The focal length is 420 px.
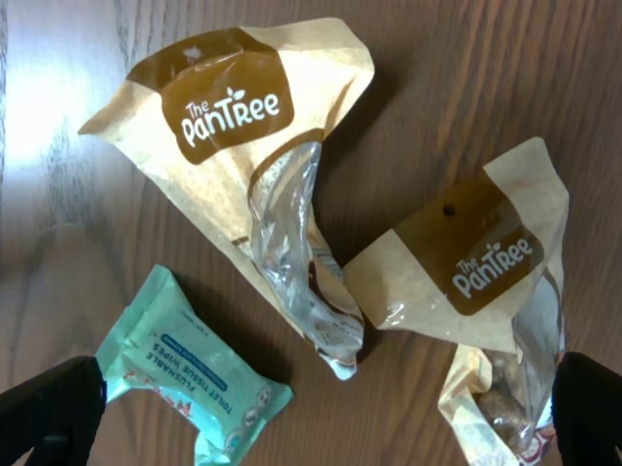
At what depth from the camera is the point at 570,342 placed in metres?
0.311

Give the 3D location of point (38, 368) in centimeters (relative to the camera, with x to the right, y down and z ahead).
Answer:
(-18.0, 9.0, 27.2)

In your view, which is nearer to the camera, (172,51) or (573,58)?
(172,51)

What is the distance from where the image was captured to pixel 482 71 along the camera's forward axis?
0.815ft

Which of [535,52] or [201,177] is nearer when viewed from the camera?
[201,177]

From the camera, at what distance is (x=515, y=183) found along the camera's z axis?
0.258 metres

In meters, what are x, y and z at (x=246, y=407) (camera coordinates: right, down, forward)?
(-0.039, 0.105, 0.252)

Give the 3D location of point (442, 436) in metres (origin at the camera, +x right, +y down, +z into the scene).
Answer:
(0.101, 0.157, 0.324)

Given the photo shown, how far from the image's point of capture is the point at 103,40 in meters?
0.222

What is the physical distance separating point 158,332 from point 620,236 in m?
0.307

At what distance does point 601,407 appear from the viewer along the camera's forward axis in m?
0.077

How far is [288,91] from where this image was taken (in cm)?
20.0

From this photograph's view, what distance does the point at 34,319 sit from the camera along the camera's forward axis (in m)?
0.262

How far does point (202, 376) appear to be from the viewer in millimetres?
237

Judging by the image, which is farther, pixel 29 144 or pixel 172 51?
pixel 29 144

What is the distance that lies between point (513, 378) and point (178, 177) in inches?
9.41

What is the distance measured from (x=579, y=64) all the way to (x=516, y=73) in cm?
4.0

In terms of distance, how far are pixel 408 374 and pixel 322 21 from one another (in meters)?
0.239

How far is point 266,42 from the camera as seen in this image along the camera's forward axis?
184 mm

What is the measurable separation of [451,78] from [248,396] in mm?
225

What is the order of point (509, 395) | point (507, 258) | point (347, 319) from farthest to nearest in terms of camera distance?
point (509, 395), point (507, 258), point (347, 319)

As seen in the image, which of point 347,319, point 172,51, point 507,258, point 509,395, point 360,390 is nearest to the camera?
point 172,51

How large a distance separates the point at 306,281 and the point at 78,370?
12.5 centimetres
